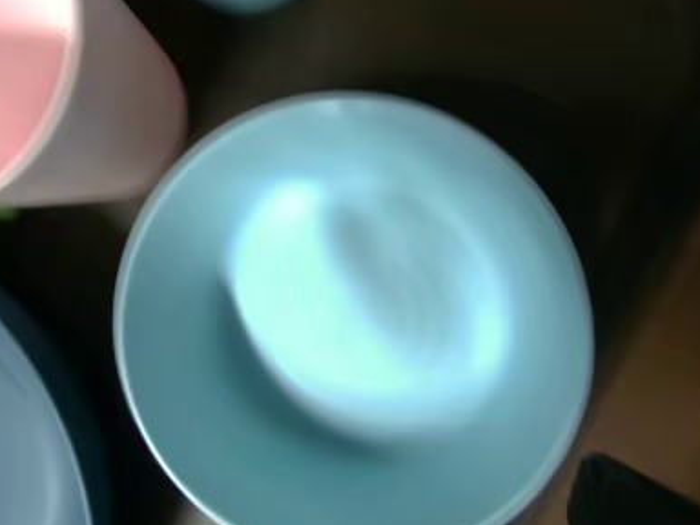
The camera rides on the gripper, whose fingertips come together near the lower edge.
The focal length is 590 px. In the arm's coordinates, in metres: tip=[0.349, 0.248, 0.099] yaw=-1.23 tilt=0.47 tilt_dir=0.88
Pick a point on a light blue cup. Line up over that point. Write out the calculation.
Light blue cup: pixel (350, 502)
Going straight down, the gripper lands at: (349, 389)
Error right in the picture ≈ 0.003 m
Error up in the picture ≈ -0.029 m
Picture right, in the arm's axes = (cos(yaw), sin(yaw)) = (cos(-1.23), sin(-1.23)) = (0.334, -0.942)
Picture up, in the arm's axes = (-sin(yaw), cos(yaw)) = (0.942, 0.334)
Move = error right × picture right + error up × picture up = 0.003 × (0.334, -0.942) + (-0.029) × (0.942, 0.334) = (-0.026, -0.013) m
Target = tip + move = (0.349, 0.248) + (-0.026, -0.013) = (0.323, 0.235) m
Distance to move = √((-0.026)² + (-0.013)²) = 0.029 m
Already lined up (within 0.02 m)? 0.029 ≥ 0.02, so no
